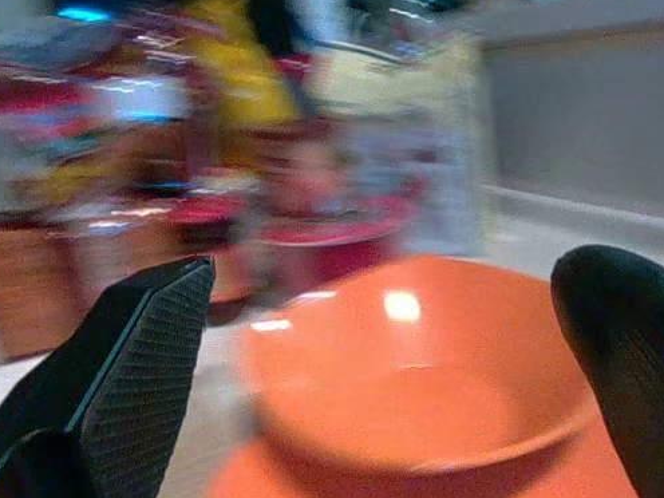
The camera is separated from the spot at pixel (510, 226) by 23.4 inches.
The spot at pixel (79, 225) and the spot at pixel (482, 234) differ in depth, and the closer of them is the spot at pixel (79, 225).
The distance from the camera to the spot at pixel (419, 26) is 22.1 inches.
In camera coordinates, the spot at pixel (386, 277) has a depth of 14.4 inches.
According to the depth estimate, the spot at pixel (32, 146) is 17.3 inches from the camera.
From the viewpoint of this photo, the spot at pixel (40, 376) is 2.6 inches away.
